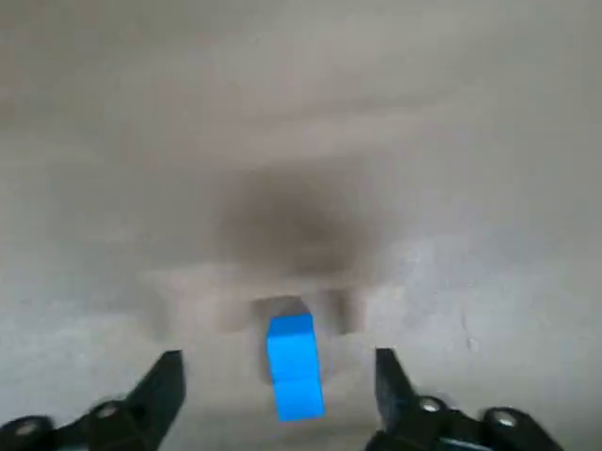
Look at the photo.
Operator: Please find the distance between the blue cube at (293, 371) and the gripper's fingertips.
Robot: Approx. 0.5in
